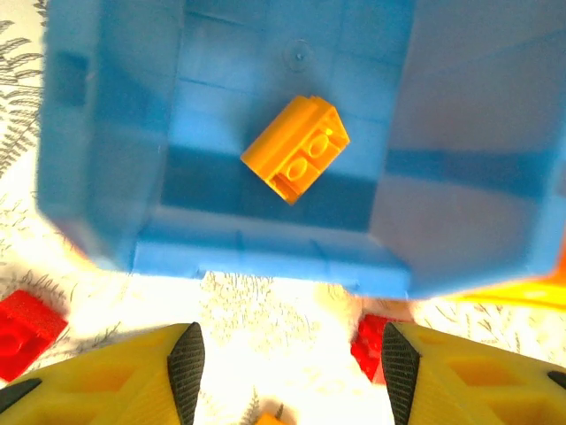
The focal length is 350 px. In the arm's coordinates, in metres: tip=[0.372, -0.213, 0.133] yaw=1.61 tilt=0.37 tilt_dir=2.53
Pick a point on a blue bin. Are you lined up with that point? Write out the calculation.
Blue bin: pixel (440, 201)
Spot straight below the gripper: (260, 270)
Offset right in the image ≈ 0.079 m
Offset up in the image ≈ 0.029 m
Image right, in the arm's axes = (cos(yaw), sin(yaw)) = (cos(1.61), sin(1.61)) = (-0.039, 0.999)
Image up, in the arm's axes = (-sin(yaw), cos(yaw)) = (-0.999, -0.039)
Move = offset right × image right + offset up × image up = 0.079 × (-0.039, 0.999) + 0.029 × (-0.999, -0.039) = (-0.032, 0.078) m
New position = tip + move = (0.372, -0.213) + (-0.032, 0.078) = (0.340, -0.135) m
Distance to move = √((-0.032)² + 0.078²) = 0.084 m
Lined up (within 0.02 m)? 0.084 ≥ 0.02, so no
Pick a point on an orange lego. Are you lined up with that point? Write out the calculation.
Orange lego: pixel (305, 137)
Spot straight below the gripper: (260, 270)
Offset right in the image ≈ 0.025 m
Offset up in the image ≈ 0.057 m
Image right, in the arm's axes = (cos(yaw), sin(yaw)) = (cos(1.61), sin(1.61)) = (-0.039, 0.999)
Image up, in the arm's axes = (-sin(yaw), cos(yaw)) = (-0.999, -0.039)
Move = offset right × image right + offset up × image up = 0.025 × (-0.039, 0.999) + 0.057 × (-0.999, -0.039) = (-0.058, 0.023) m
New position = tip + move = (0.372, -0.213) + (-0.058, 0.023) = (0.314, -0.190) m
Distance to move = √((-0.058)² + 0.023²) = 0.062 m
Lined up (within 0.02 m)? 0.062 ≥ 0.02, so no
